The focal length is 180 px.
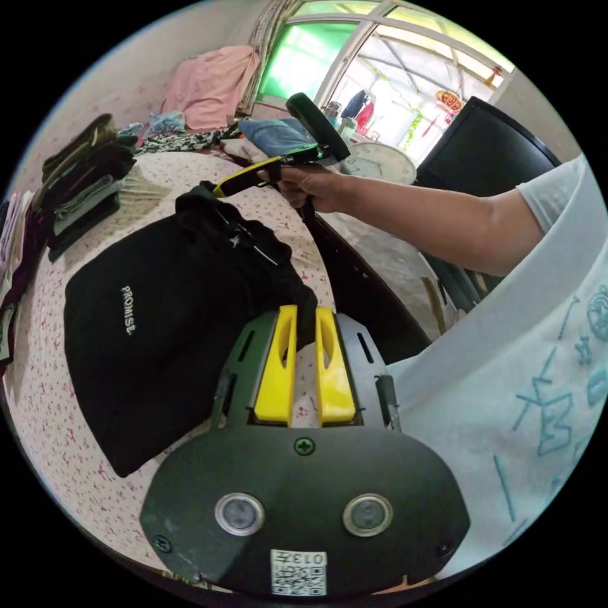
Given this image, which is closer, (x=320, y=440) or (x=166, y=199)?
(x=320, y=440)

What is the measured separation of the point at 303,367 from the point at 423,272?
56.0 cm

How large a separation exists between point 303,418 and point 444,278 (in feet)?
2.335

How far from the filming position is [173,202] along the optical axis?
0.371 meters

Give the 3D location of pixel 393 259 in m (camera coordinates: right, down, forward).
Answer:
(0.281, -0.154, 0.516)

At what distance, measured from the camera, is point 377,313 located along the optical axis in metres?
0.482

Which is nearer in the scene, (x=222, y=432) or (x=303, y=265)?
(x=222, y=432)

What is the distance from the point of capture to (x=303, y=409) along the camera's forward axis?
0.275 m

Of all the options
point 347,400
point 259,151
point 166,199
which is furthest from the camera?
point 259,151

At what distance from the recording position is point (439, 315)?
493mm

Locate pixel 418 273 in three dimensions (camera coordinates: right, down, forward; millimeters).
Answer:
(397, -123, 546)

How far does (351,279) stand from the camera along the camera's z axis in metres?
0.504

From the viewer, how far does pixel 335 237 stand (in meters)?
0.472

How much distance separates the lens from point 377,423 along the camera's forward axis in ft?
0.185

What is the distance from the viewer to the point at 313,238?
50.3cm

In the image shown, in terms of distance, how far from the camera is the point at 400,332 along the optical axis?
1.498ft

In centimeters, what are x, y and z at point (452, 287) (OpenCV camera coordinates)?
(58.3, -8.1, 55.9)

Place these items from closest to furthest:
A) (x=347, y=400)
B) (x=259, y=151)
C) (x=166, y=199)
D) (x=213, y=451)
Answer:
(x=213, y=451), (x=347, y=400), (x=166, y=199), (x=259, y=151)

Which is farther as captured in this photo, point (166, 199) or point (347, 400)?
point (166, 199)

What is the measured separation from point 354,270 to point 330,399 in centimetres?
46.6

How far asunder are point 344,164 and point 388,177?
0.217 metres

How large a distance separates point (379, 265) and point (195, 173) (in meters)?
0.705

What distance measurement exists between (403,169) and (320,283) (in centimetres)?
79.5
